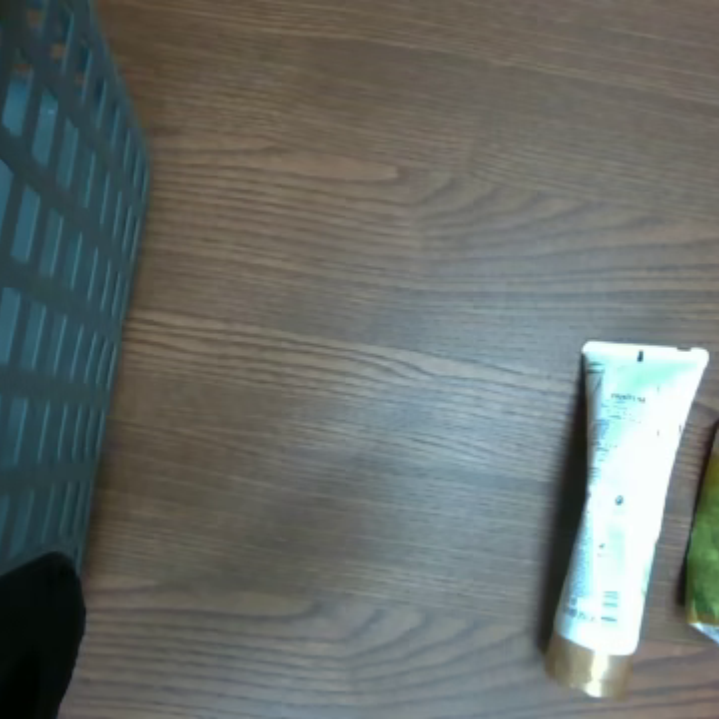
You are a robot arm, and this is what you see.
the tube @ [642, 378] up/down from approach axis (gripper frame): 0.112 meters down
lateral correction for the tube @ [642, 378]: Right
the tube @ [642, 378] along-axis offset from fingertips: 0.281 meters
